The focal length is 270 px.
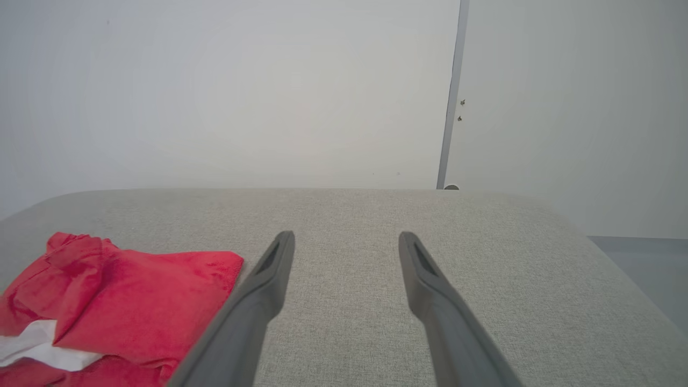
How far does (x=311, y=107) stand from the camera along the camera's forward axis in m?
0.64

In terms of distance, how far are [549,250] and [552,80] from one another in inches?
20.17

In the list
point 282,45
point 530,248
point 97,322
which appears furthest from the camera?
point 282,45

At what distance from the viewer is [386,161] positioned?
68.5 cm

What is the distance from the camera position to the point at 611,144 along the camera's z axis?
2.181 ft

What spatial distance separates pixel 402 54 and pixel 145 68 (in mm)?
611

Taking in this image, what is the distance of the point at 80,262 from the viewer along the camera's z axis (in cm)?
23.2

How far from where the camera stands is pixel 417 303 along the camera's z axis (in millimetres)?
84

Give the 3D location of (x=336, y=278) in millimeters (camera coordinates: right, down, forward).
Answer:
(-6, 94, 290)

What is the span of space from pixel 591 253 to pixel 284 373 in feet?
1.26

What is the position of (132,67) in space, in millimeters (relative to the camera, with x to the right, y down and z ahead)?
(-513, -305, 624)

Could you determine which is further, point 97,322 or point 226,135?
point 226,135

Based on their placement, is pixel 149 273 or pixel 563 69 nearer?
pixel 149 273

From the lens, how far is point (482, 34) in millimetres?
587

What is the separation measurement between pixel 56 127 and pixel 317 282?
3.106 ft

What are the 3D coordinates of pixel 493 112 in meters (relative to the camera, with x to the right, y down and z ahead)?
(0.385, -0.204, 0.664)

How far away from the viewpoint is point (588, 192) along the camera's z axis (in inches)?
28.63

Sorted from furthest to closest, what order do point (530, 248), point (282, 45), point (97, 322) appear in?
1. point (282, 45)
2. point (530, 248)
3. point (97, 322)

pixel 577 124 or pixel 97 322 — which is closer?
pixel 97 322

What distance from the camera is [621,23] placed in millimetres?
551

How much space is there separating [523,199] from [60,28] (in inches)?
42.72

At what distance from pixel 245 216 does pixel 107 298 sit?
200 mm

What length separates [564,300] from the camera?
0.855ft
